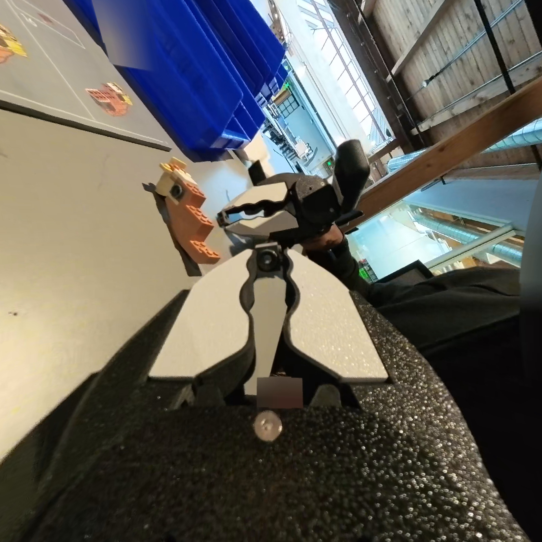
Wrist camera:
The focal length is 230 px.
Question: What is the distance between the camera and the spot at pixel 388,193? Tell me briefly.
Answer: From the lens, the spot at pixel 388,193 is about 1587 millimeters away.

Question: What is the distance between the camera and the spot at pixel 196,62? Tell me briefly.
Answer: From the lens, the spot at pixel 196,62 is about 266 millimeters away.

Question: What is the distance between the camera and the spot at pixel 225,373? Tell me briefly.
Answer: From the lens, the spot at pixel 225,373 is about 67 millimeters away.

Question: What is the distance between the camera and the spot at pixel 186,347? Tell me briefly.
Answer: From the lens, the spot at pixel 186,347 is about 70 millimeters away.

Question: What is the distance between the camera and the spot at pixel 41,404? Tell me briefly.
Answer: From the lens, the spot at pixel 41,404 is about 86 millimeters away.

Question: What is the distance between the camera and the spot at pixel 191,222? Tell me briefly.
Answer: From the lens, the spot at pixel 191,222 is about 191 millimeters away.

